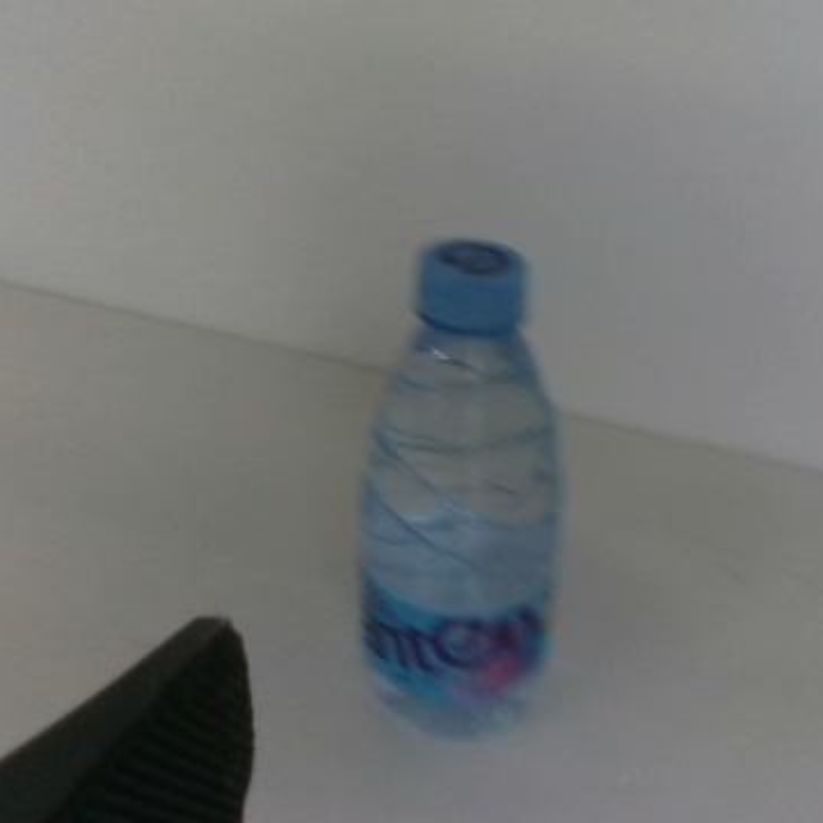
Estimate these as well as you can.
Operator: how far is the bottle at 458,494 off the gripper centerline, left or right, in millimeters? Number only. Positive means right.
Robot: -22
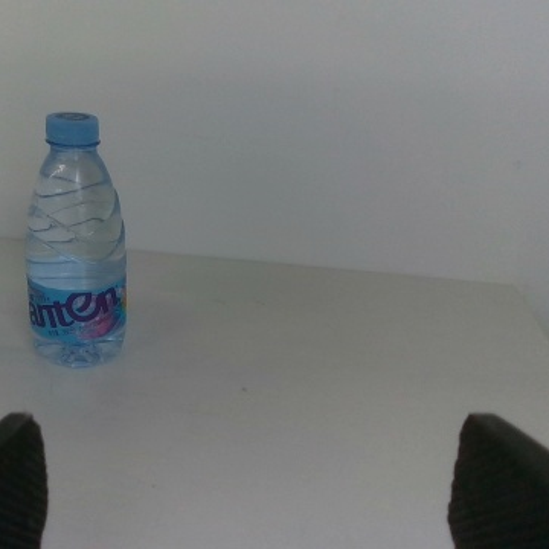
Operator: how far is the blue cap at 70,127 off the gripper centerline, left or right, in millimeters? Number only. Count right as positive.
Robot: -100
